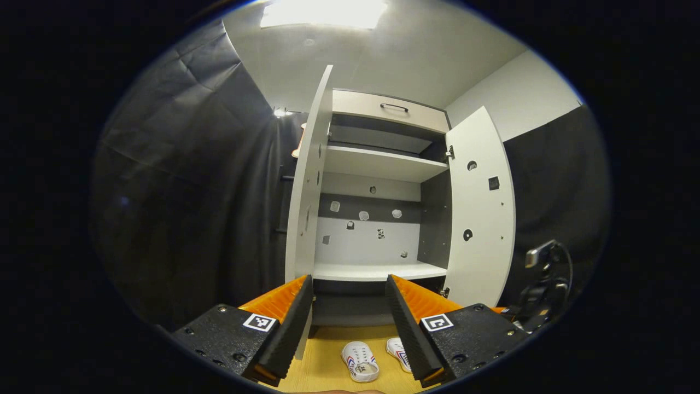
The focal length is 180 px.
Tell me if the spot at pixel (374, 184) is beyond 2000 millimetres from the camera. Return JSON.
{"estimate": false}

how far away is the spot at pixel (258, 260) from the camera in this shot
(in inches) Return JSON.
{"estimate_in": 30.8}

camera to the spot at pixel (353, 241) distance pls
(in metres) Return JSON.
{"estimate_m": 0.752}

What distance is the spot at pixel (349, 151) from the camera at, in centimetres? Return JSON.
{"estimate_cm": 57.2}

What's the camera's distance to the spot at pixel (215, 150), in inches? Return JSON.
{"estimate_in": 19.9}

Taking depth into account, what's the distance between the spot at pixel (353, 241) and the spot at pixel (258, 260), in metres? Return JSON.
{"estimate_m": 0.524}

